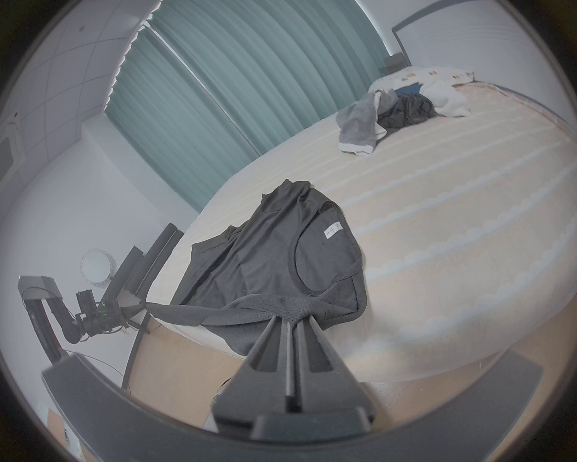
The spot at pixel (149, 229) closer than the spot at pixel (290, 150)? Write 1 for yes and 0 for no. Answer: 0
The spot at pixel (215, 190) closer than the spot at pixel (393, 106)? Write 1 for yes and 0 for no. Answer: 0
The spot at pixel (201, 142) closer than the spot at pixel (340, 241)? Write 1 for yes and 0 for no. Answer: 0
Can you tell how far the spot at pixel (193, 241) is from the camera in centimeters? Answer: The depth is 76.4 cm.
